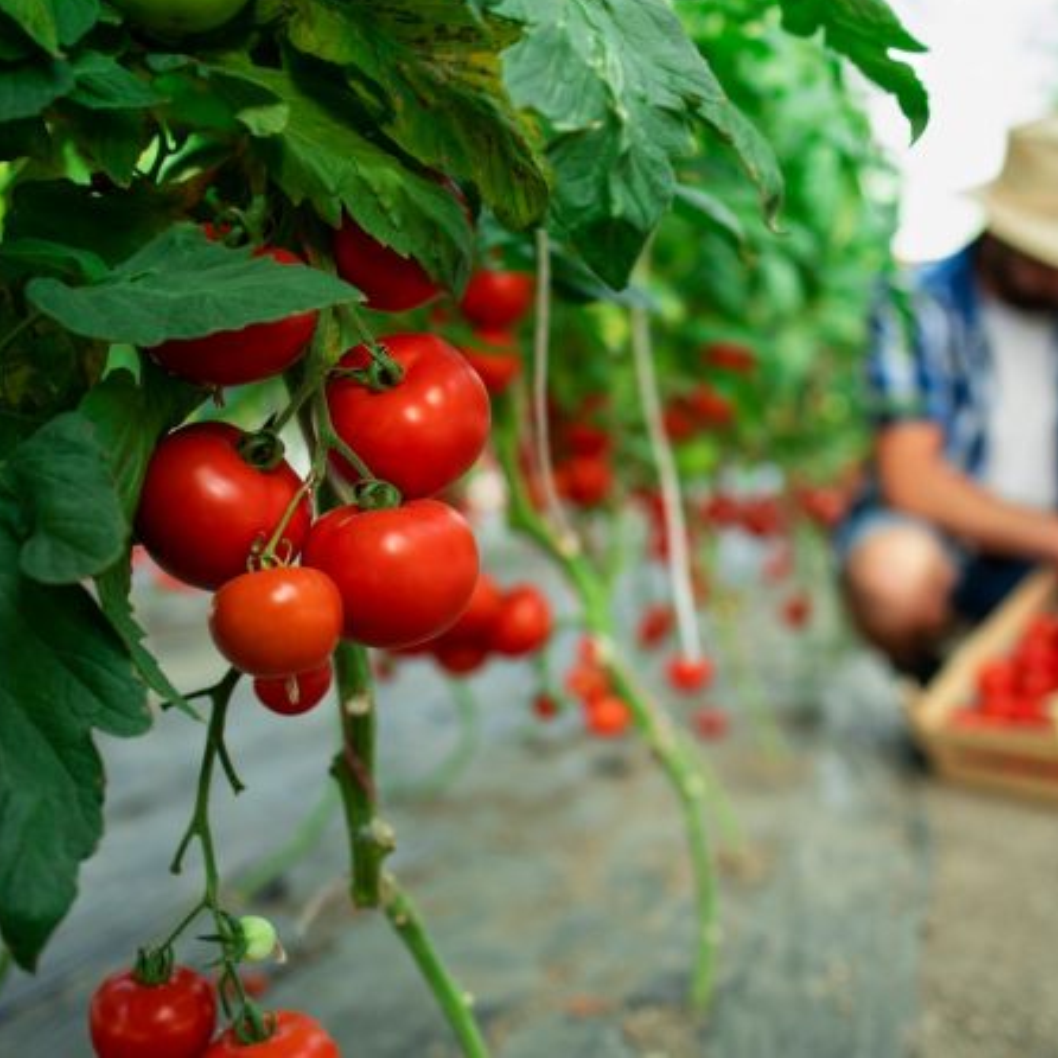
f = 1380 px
The spot at pixel (115, 648) and the farmer located at (1028, 409): distance? Report lengths in millimetres. Roughly is fine.
Answer: I'd say 1687 millimetres.
What's the distance from my viewpoint to the farmer? Report lengths in millimetres. Roughly is fine.
Answer: It's roughly 2109 millimetres from the lens.
Tell me if the plant stem located at (639, 710) is nearer to the camera than 2000 millimetres. True or false?
Answer: true
Does the camera see the spot at pixel (1025, 470) from a shorter distance than the spot at pixel (508, 416)? True or false?
Answer: false
How far off is the spot at pixel (115, 648) from whoever took this picture? Report lengths in millimetres. Roughly is fine.
Answer: Around 665 millimetres.
What is the depth value of the spot at pixel (375, 553)? Report lengths in millimetres. Roughly is fine.
Answer: 692 millimetres from the camera.
